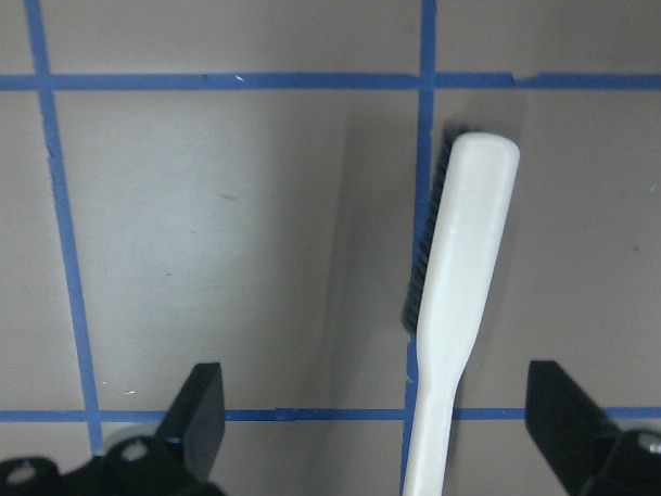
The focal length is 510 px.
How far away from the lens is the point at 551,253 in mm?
353

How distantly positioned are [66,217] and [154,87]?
4.23 inches

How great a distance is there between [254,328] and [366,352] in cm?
8.3

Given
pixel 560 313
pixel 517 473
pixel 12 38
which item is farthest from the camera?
pixel 517 473

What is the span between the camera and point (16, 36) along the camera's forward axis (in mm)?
314

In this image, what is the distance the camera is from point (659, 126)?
330 mm

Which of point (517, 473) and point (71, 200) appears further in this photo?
point (517, 473)

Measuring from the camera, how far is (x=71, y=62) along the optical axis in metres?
0.318

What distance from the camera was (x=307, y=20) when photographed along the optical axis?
31.2 cm

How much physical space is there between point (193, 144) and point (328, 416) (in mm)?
220

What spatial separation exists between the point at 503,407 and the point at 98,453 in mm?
310

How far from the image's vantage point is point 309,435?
1.282 feet

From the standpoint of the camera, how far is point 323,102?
326mm

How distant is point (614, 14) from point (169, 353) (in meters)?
0.373

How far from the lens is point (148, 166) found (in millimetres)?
336

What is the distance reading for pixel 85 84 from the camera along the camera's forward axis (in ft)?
1.056

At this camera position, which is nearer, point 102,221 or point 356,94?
point 356,94

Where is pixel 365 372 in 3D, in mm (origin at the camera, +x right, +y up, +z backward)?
(26, -93, -377)

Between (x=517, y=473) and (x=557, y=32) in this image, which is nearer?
(x=557, y=32)

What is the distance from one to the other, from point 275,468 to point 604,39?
1.250 ft

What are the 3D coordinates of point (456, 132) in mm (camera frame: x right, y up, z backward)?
(82, 75, -331)

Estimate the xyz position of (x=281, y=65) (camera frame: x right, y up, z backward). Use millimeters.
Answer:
(-31, 115, -320)

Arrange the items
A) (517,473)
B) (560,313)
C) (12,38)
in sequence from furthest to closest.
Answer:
(517,473)
(560,313)
(12,38)
